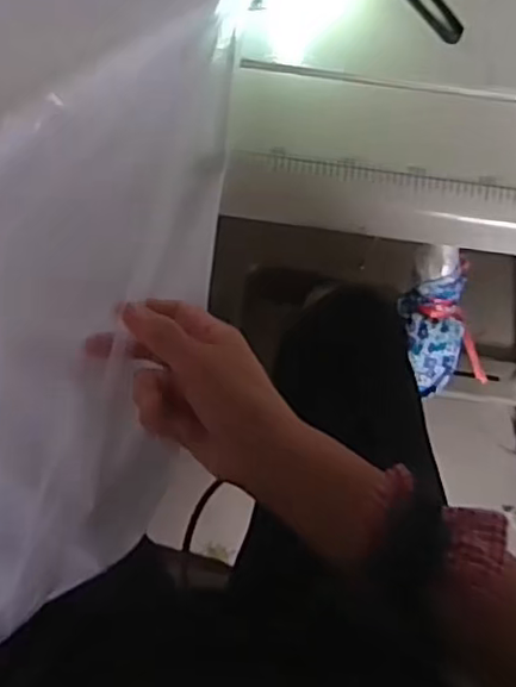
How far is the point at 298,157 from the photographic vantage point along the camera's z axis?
21.37 inches

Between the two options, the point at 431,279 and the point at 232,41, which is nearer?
the point at 232,41

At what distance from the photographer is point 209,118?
54.3 cm

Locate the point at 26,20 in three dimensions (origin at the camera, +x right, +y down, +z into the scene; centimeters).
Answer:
(-15.6, -21.8, 49.2)

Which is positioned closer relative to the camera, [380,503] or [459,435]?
[380,503]

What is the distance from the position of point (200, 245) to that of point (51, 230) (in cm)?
10.2

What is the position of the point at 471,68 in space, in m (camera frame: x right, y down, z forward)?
(0.168, -0.217, 0.588)

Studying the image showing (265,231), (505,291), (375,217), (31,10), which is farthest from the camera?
(505,291)

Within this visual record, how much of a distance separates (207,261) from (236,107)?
0.404ft

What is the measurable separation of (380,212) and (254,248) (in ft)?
2.26

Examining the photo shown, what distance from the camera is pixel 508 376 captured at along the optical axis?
1293 mm

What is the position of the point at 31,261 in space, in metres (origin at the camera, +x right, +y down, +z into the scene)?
(-0.150, -0.055, 0.489)

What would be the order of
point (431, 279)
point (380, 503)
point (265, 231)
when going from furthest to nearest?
point (265, 231)
point (431, 279)
point (380, 503)

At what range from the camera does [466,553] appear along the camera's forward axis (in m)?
0.42

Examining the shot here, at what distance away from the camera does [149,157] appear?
1.716 feet

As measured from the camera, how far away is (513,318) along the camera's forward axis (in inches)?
53.78

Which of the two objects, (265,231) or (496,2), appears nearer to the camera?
(496,2)

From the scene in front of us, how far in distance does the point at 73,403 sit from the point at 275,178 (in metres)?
0.21

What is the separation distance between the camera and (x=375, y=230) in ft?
1.85

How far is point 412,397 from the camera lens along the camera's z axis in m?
0.70

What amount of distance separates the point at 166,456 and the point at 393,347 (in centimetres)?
28.4

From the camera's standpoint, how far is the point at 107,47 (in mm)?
524

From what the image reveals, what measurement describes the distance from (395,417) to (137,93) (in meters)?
0.38
